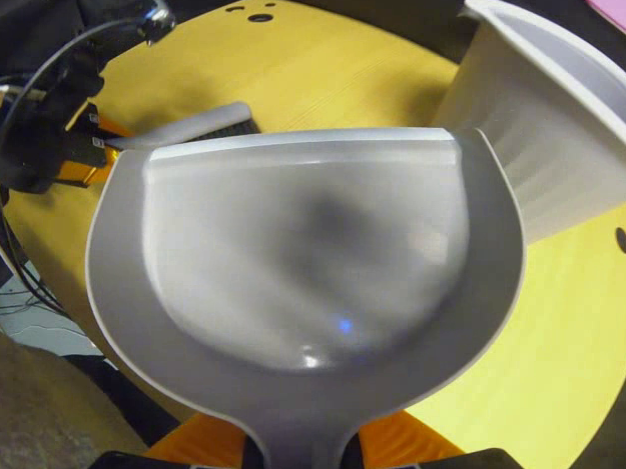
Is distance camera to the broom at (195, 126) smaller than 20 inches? Yes.
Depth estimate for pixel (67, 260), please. 12 inches.
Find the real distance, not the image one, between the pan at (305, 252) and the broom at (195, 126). 11 inches.
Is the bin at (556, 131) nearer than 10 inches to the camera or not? Yes.
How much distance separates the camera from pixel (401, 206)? 6 inches.
